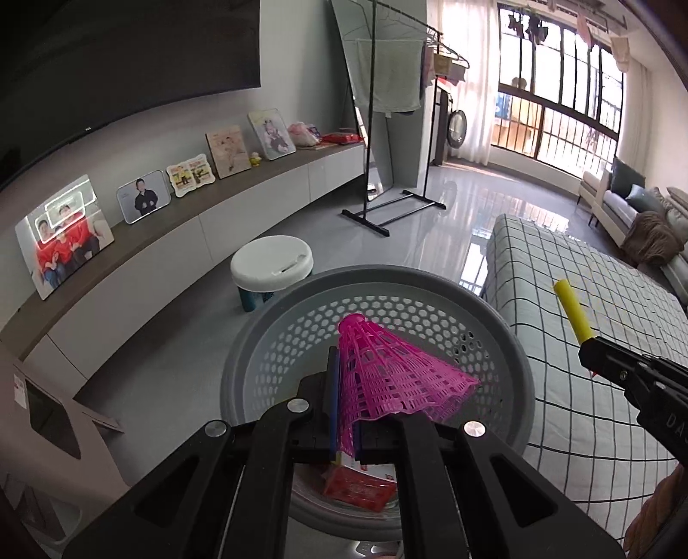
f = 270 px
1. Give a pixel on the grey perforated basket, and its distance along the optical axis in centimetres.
(499, 331), 22.0 cm
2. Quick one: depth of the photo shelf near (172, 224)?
around 57.6 cm
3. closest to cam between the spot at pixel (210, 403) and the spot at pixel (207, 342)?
the spot at pixel (210, 403)
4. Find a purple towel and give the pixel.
The camera can't see the purple towel from here.
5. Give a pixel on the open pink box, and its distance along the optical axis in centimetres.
This image doesn't seem to have an open pink box in it.
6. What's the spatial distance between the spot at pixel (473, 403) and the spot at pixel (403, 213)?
around 133.7 cm
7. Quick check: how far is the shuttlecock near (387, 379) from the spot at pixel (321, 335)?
around 23.3 cm
